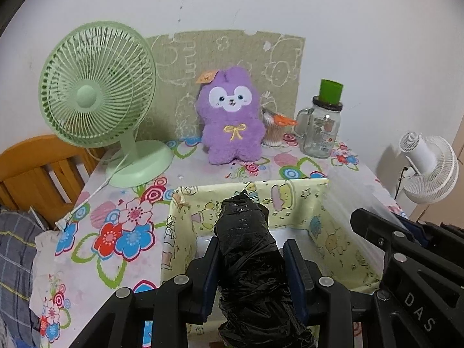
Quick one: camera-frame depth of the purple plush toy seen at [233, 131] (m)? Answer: I'd estimate 0.384 metres.
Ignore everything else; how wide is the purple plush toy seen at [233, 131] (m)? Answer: It measures about 0.117 metres.
